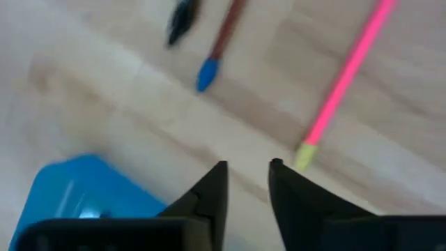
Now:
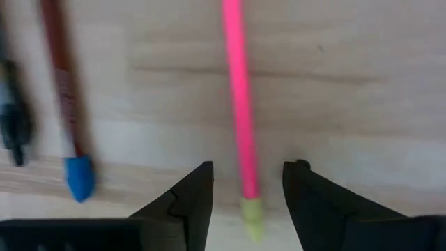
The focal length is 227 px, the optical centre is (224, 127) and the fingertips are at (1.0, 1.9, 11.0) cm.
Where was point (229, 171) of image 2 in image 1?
[302, 120]
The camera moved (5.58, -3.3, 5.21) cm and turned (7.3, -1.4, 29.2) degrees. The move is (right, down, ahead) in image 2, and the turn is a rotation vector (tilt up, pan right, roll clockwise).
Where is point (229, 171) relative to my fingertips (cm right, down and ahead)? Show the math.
In image 1: (302, 120)
Lens distortion: small
Corrected for the turn = (302, 120) rotated by (-7.3, 1.4, -29.2) degrees = (301, 109)
Shift in x = 301 − 229 = 72 px
Pixels from centre = 301 − 224 = 77 px
Depth = (focal length × move right − pixels from centre × move ahead) / shift = (227 × 5.58 − 77 × 5.21) / 72 = (1266.66 − 401.17) / 72 = 865.49 / 72 = 12.0 cm
Right of the camera = (x − centre x) × depth / focal length = (229 − 224) × 12.0 / 227 = 0.3 cm
Down from the camera = (y − centre y) × depth / focal length = (171 − 127) × 12.0 / 227 = 2.3 cm
Offset = (right, down, depth) − fingertips = (0.3, 2.3, 12.0) − (1.0, 1.9, 11.0) = (-0.7, 0.4, 1.0) cm
Between the fingers? maybe
